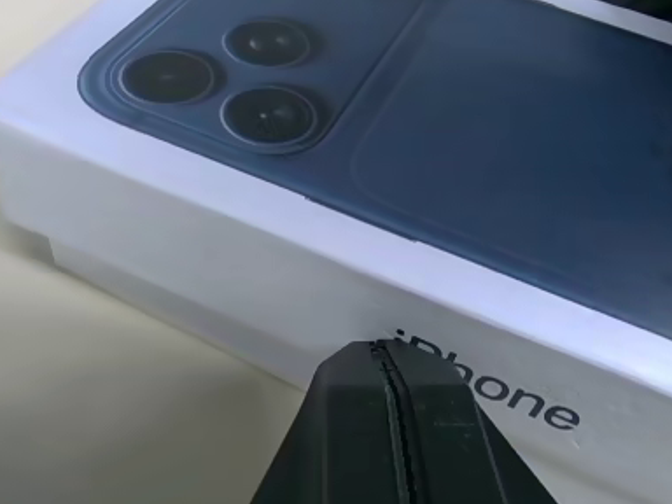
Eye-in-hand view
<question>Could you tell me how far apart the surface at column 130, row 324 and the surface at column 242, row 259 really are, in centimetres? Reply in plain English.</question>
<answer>Measured point to point, the surface at column 130, row 324 and the surface at column 242, row 259 are 4.1 centimetres apart.</answer>
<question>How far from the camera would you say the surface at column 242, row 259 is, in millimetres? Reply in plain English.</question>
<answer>In camera coordinates, the surface at column 242, row 259 has a depth of 98 millimetres.</answer>
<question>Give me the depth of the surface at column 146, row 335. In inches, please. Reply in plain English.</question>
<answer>From the lens, the surface at column 146, row 335 is about 4.9 inches away.</answer>
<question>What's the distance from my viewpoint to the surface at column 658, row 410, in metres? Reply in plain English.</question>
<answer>The estimated depth of the surface at column 658, row 410 from the camera is 0.083 metres.</answer>
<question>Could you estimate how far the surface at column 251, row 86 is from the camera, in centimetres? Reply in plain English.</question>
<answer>The camera is separated from the surface at column 251, row 86 by 11.1 centimetres.</answer>
